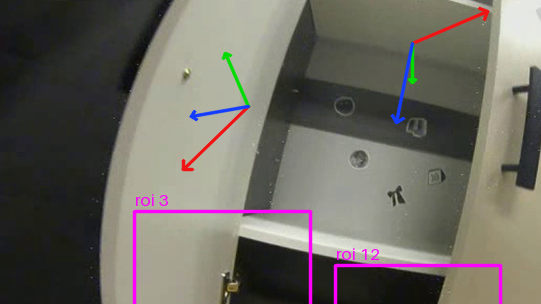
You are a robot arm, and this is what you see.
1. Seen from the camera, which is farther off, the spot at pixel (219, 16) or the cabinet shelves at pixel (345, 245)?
The cabinet shelves at pixel (345, 245).
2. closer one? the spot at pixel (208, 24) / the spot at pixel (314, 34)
The spot at pixel (208, 24).
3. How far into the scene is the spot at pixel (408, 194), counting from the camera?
~628 millimetres.
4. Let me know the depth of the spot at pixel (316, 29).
~663 millimetres.
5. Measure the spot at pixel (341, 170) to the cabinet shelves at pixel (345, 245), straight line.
~270 millimetres.
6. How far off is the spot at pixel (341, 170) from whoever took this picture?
~658 millimetres.
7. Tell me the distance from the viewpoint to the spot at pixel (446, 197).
~613 millimetres.
